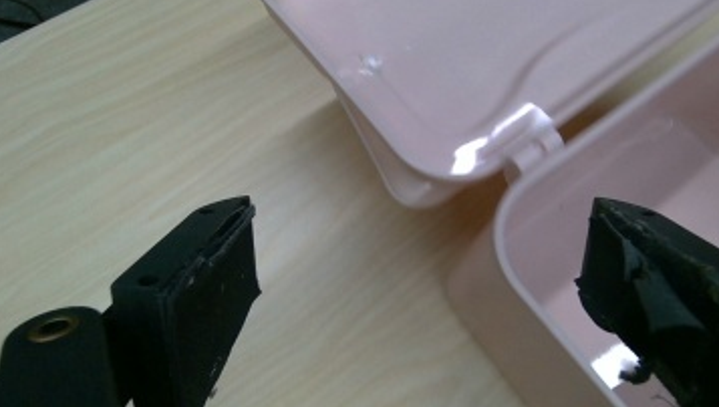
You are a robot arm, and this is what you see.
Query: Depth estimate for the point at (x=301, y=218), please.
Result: 27.4 centimeters
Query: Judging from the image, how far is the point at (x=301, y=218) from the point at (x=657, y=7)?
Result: 21.8 centimeters
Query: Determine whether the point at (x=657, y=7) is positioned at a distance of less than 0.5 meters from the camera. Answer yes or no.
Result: yes
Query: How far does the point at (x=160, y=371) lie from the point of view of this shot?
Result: 6.8 centimeters
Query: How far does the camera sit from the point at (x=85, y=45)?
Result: 31.9 centimeters
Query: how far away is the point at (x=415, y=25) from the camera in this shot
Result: 21.5 centimeters
